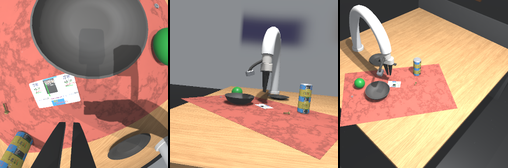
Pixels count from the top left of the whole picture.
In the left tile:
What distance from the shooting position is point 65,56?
0.119 meters

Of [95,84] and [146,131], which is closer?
[95,84]

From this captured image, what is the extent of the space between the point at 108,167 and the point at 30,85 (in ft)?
1.486

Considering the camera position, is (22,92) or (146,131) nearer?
(22,92)

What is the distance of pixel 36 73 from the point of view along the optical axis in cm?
14.4

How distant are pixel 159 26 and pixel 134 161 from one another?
0.544 metres

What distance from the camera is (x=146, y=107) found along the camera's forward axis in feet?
0.583

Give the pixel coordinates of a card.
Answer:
(55,91)

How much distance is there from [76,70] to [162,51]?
0.132 m

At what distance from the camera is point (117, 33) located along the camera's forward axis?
0.399ft

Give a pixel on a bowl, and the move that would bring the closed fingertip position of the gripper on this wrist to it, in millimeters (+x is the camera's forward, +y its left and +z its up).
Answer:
(89, 35), offset (25, -26, 118)

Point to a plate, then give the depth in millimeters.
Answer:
(129, 146), 225 millimeters

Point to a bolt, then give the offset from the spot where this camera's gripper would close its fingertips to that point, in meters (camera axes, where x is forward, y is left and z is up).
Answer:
[6, 111], offset (0.065, 0.172, -0.022)

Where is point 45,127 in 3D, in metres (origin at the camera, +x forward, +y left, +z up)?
(0.186, 0.089, -0.103)

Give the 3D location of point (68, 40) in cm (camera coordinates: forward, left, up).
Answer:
(12.5, 2.2, 6.4)

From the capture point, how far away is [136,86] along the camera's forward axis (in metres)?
0.158

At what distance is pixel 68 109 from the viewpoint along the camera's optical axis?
16.9 cm

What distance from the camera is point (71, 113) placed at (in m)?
0.173

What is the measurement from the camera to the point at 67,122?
180 mm

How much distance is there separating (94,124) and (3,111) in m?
0.236

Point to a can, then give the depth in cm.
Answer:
(16, 151), 13.1 cm
